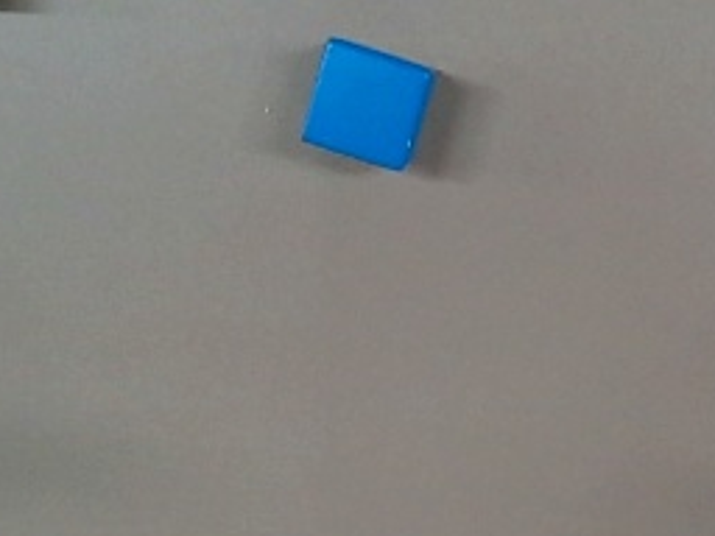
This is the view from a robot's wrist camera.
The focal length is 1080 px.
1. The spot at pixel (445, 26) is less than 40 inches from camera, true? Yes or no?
yes
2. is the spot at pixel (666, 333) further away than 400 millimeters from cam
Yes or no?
yes
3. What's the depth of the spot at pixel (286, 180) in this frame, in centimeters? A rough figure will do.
Depth: 57 centimeters.
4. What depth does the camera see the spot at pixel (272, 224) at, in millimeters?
Maybe 578 millimeters.
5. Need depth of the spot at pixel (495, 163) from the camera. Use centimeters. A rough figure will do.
It's roughly 55 centimeters from the lens.
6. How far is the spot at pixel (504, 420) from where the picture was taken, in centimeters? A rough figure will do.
The spot at pixel (504, 420) sits about 58 centimeters away.
